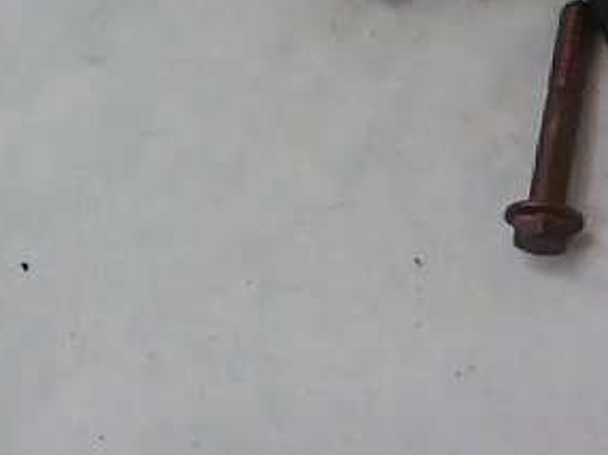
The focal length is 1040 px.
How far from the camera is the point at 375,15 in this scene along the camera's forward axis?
0.347m

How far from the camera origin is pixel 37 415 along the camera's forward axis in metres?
0.352

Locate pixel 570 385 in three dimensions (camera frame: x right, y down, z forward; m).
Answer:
(0.070, 0.042, 0.280)

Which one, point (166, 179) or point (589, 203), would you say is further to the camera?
point (166, 179)

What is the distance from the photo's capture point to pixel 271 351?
322mm

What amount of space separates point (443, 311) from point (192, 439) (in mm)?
88

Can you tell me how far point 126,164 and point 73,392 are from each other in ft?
0.273

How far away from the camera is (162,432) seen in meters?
0.329

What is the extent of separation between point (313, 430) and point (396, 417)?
0.086 ft

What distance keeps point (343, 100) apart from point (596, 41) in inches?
3.11

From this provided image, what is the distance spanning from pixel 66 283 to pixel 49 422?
4.9 cm

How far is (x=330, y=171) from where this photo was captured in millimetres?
335

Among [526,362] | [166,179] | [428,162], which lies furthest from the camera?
[166,179]

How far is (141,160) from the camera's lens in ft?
1.214

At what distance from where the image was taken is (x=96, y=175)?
1.236ft

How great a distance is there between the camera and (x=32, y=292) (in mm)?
372

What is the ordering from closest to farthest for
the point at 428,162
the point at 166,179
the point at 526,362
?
1. the point at 526,362
2. the point at 428,162
3. the point at 166,179

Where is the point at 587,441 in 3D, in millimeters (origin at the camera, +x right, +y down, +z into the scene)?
(73, 55, 274)

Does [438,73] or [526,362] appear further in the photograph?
[438,73]

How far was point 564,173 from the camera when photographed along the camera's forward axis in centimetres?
29.0

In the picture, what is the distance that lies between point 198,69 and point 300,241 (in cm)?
8.2

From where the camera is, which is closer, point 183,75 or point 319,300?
point 319,300

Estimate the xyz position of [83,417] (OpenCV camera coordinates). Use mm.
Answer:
(-74, 64, 344)
